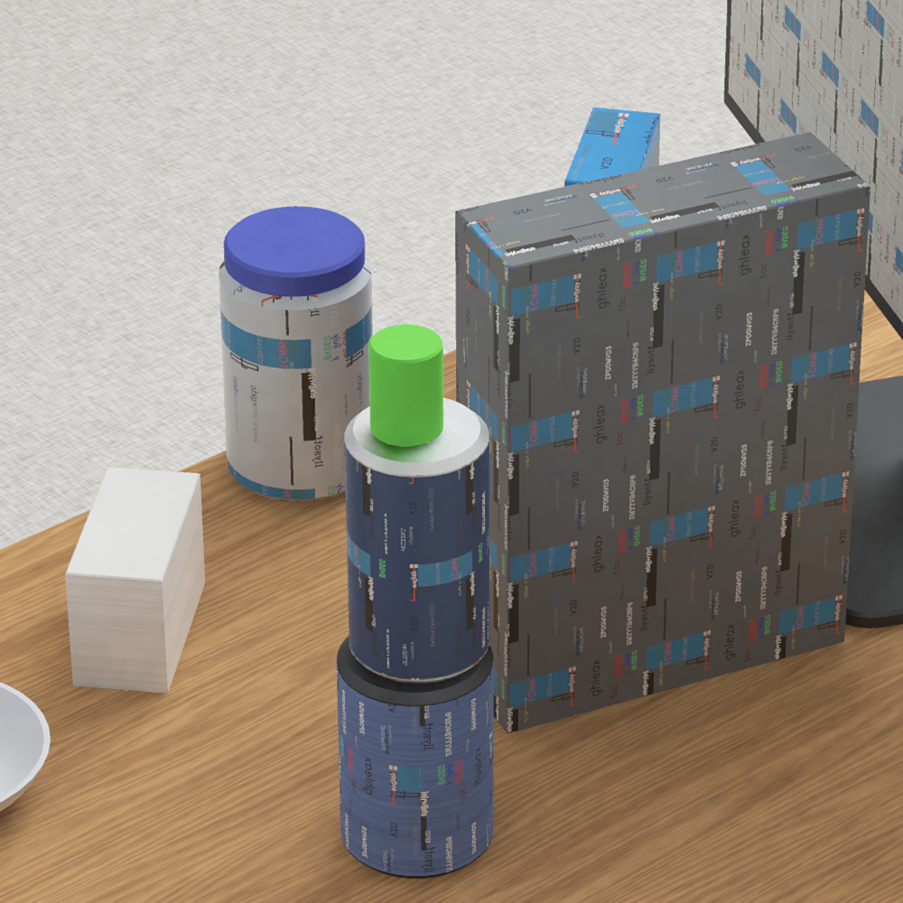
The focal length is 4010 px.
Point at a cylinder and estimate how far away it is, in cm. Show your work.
Location: (405, 385)
Endpoints: (405, 324), (405, 446)
Apparent span = 446 - 324 = 122 px
Actual span: about 5.5 cm
Distance = focal length * actual span / apparent span = 4010 * 5.5 / 122 = 180.8 cm
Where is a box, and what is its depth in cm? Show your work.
Location: (135, 580)
Endpoints: (126, 689), (143, 469)
Apparent span = sqrt((143 - 126)^2 + (689 - 469)^2) = 221 px
Actual span: about 12.0 cm
Distance = focal length * actual span / apparent span = 4010 * 12.0 / 221 = 217.7 cm
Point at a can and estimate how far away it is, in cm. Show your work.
Location: (415, 768)
Endpoints: (339, 757), (493, 757)
Apparent span = 493 - 339 = 154 px
Actual span: about 7.3 cm
Distance = focal length * actual span / apparent span = 4010 * 7.3 / 154 = 190.1 cm
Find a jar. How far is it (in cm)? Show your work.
Location: (293, 349)
Endpoints: (293, 206), (300, 501)
Apparent span = sqrt((300 - 293)^2 + (501 - 206)^2) = 295 px
Actual span: about 16.1 cm
Distance = focal length * actual span / apparent span = 4010 * 16.1 / 295 = 218.9 cm
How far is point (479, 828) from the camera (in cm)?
191.7
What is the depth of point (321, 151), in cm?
391.9
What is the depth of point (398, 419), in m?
1.802
